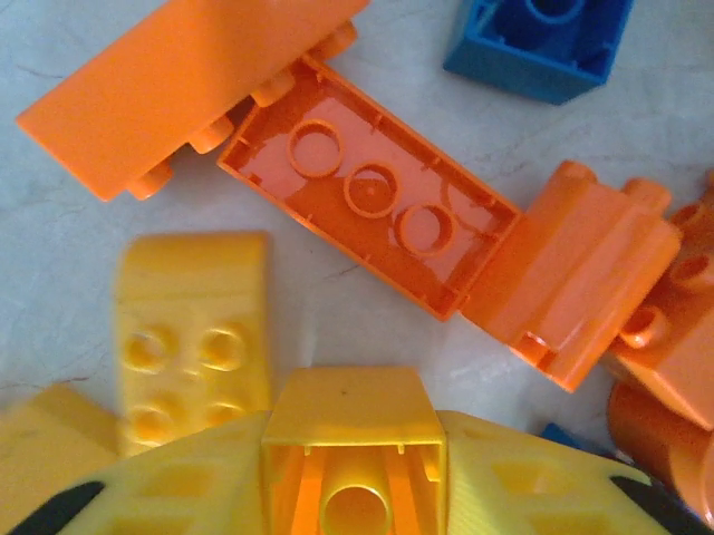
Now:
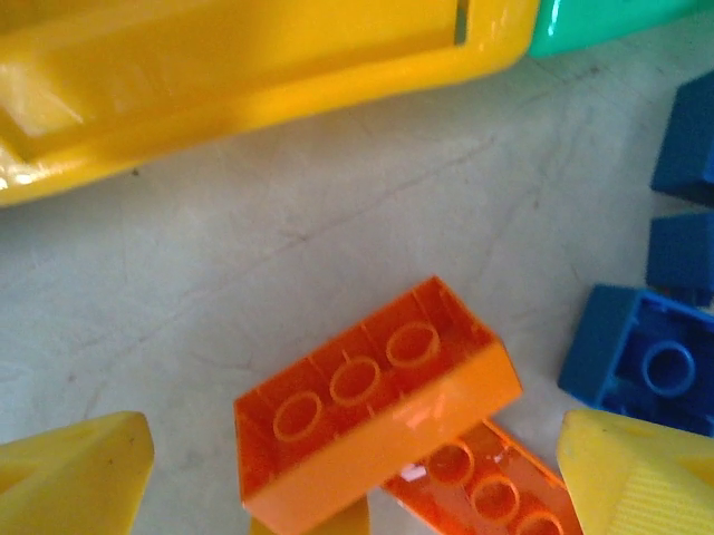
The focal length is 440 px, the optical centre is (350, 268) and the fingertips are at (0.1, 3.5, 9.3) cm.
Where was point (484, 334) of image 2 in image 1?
out of view
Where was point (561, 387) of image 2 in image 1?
[446, 69]
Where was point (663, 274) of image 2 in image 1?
out of view
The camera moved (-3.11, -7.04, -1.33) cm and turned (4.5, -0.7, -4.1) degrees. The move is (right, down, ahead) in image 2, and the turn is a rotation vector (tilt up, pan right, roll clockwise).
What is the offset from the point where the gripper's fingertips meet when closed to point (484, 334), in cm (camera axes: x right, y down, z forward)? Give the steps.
Same point in image 1: out of view, so can't triangulate
Depth by eye ≈ 9.3 cm
Right of the camera = (x − centre x) × depth / focal length = (484 − 350) × 9.3 / 440 = 2.8 cm
Down from the camera = (y − centre y) × depth / focal length = (334 − 268) × 9.3 / 440 = 1.4 cm
From the fingertips = (right, down, depth) − fingertips = (2.8, 1.4, 9.3) − (0.1, 3.5, 9.3) = (2.7, -2.1, 0.0) cm
Between the fingers? no
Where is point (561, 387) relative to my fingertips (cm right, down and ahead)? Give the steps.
Same point in image 1: (446, 69)
Lens distortion: small
With the camera's turn undone = (446, 69) rotated by (-4.5, 0.7, 4.1) degrees = (461, 116)
Parallax in y = 116 − 387 = -271 px
Pixels from centre = 116 − 268 = -152 px
Depth = (focal length × move down − pixels from centre × move ahead) / parallax = (440 × (-7.04) − (-152) × (-1.33)) / (-271) = (-3097.6 − 202.16) / (-271) = -3299.76 / (-271) = 12.2 cm
Right of the camera = (x − centre x) × depth / focal length = (561 − 350) × 12.2 / 440 = 5.9 cm
Down from the camera = (y − centre y) × depth / focal length = (387 − 268) × 12.2 / 440 = 3.3 cm
From the fingertips = (right, down, depth) − fingertips = (5.9, 3.3, 12.2) − (0.1, 3.5, 9.3) = (5.8, -0.2, 2.9) cm
Between the fingers? no
